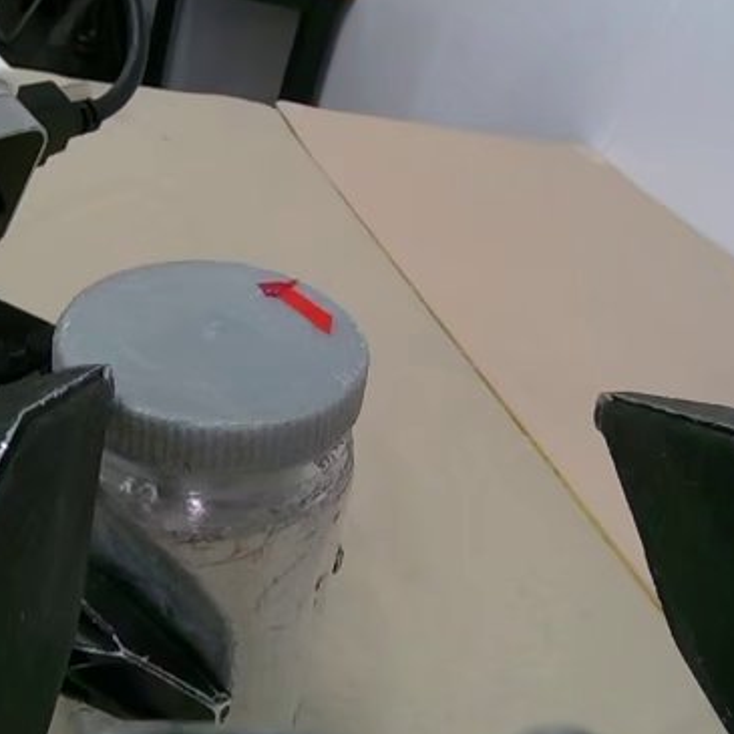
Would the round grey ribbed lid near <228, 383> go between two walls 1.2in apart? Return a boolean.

false

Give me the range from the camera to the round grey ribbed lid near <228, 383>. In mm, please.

The round grey ribbed lid near <228, 383> sits about 119mm away.

